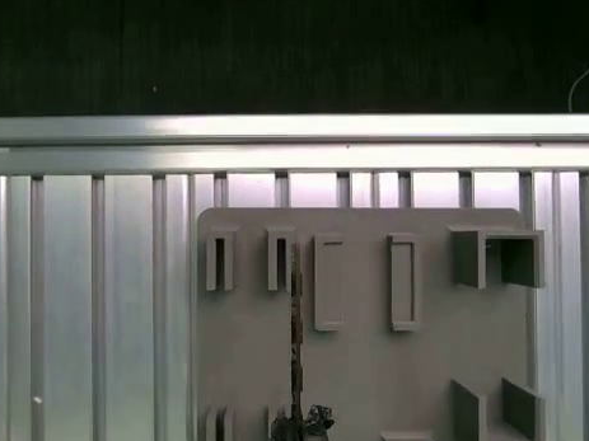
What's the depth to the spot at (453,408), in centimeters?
about 31.9 centimeters
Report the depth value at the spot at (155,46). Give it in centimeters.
about 112.0 centimeters
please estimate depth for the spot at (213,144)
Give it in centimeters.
about 32.4 centimeters
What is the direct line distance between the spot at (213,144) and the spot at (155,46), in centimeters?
about 90.4 centimeters
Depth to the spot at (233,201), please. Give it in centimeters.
about 32.1 centimeters
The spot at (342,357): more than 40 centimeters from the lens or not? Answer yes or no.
no
